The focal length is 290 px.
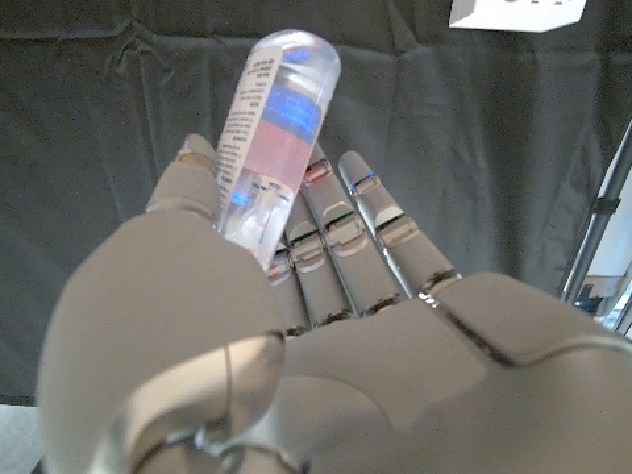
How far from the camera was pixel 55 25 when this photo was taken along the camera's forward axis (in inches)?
16.59

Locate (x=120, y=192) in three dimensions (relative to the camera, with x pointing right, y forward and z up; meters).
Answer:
(-0.361, 0.516, 0.074)

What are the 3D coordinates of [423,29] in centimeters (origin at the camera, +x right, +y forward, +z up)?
(15.5, 45.0, 27.9)

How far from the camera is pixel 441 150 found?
51.0 centimetres

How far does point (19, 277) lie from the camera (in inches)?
22.60

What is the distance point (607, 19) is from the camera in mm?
448

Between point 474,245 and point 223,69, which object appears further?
point 474,245

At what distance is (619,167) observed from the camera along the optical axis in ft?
1.674

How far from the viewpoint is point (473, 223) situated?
554 millimetres

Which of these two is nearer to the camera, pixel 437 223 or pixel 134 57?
pixel 134 57

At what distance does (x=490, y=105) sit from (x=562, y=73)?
102 mm

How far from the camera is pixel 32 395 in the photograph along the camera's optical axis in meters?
0.705

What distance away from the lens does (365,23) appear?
0.444 metres

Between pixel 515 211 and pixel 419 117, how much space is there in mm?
236

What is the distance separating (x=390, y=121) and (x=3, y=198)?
72.0 centimetres

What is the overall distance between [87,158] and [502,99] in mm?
696
